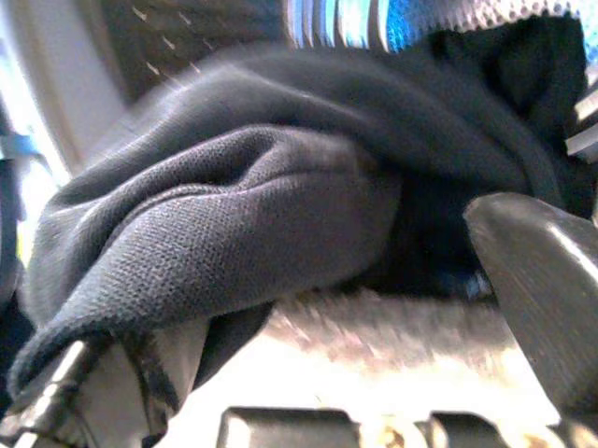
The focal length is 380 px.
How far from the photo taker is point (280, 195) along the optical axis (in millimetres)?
73

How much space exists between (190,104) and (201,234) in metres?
0.06

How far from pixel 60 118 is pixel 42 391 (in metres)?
0.27

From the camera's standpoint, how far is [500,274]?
84 mm

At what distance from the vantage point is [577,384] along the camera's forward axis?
64 millimetres

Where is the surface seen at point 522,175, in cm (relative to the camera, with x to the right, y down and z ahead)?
(7.1, -1.3, 11.3)

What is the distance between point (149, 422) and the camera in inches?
2.68

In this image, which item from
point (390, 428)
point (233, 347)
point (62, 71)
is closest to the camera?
point (390, 428)

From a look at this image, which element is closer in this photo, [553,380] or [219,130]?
[553,380]

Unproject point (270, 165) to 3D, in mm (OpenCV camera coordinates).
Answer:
(-4, -10, 76)

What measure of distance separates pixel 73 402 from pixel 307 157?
6.0 centimetres

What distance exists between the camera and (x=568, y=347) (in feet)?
0.21

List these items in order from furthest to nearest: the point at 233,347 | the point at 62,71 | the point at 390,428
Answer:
the point at 62,71, the point at 233,347, the point at 390,428

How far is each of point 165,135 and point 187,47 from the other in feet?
1.39

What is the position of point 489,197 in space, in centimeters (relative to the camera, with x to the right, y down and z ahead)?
(4.7, -0.5, 8.8)

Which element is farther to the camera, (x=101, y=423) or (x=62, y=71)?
(x=62, y=71)

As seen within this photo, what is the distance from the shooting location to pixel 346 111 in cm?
10.2

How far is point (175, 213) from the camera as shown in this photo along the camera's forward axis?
63mm

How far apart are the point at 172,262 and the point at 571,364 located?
7.1 cm

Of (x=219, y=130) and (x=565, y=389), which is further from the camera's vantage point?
(x=219, y=130)

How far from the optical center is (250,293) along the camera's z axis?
6.5 cm

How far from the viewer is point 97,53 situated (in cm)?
31.1
